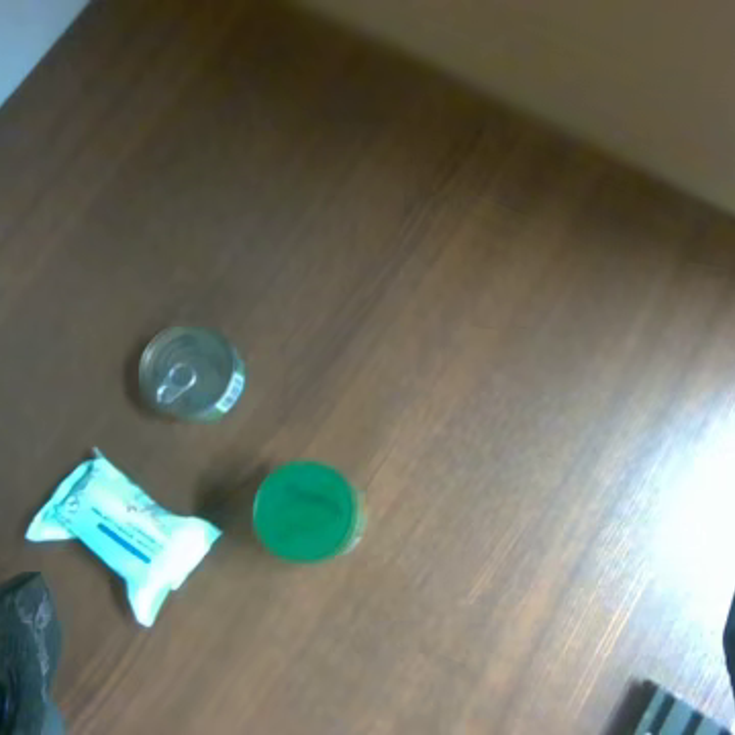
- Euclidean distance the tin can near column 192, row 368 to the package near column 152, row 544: 13.3 centimetres
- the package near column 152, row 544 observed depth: 47.7 centimetres
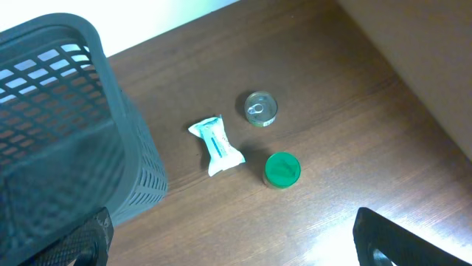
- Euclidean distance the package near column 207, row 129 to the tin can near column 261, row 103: 13.5 centimetres
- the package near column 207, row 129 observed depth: 52.4 centimetres
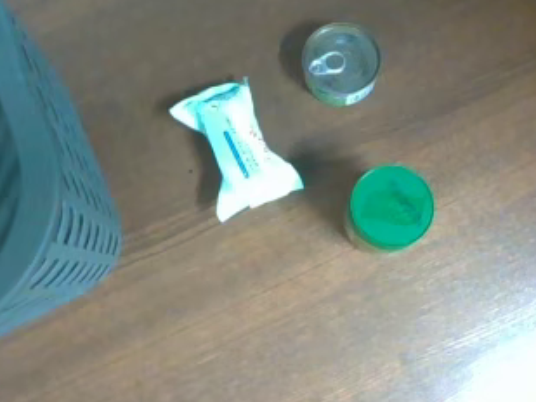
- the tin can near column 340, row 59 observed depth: 54.1 centimetres
